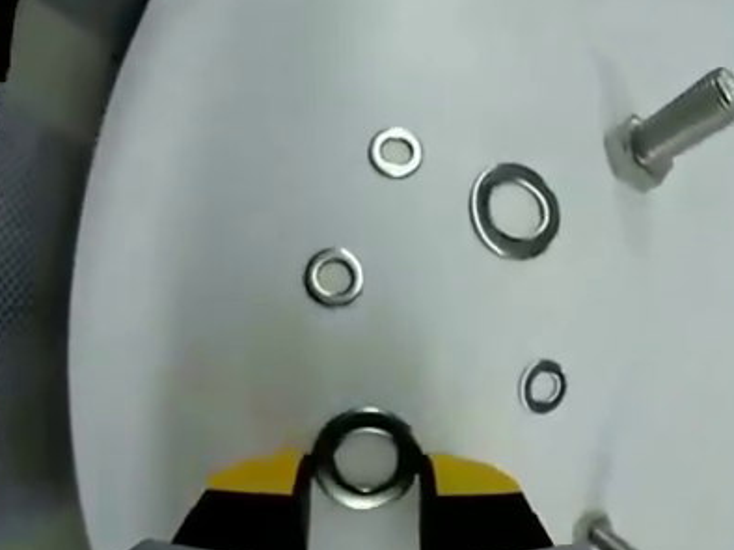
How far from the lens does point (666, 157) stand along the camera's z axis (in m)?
0.118

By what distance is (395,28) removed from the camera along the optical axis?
143mm

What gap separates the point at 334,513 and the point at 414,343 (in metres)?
0.065

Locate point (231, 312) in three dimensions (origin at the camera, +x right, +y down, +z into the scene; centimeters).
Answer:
(-4.5, 1.2, 12.5)

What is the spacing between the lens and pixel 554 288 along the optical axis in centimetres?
13.1

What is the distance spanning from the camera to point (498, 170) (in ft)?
0.444

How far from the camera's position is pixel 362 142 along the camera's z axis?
0.135m

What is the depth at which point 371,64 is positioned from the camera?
0.459ft

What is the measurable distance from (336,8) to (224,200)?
98mm

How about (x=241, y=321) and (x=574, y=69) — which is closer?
(x=241, y=321)

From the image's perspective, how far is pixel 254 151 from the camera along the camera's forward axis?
13.3 cm

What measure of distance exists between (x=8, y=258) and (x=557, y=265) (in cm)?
21.8

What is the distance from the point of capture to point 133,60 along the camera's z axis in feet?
0.453

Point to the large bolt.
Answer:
(679, 129)

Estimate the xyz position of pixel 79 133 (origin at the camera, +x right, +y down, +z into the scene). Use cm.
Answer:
(-13.2, -6.7, 13.9)

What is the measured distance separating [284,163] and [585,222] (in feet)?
0.377
